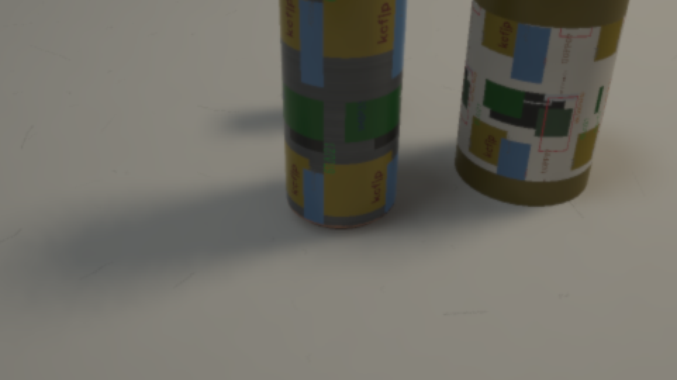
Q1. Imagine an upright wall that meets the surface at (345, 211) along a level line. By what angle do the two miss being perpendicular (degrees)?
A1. 90

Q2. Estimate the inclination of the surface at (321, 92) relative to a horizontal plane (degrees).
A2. 90

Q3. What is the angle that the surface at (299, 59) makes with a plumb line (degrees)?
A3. 0

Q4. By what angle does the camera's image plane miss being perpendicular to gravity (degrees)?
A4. 55

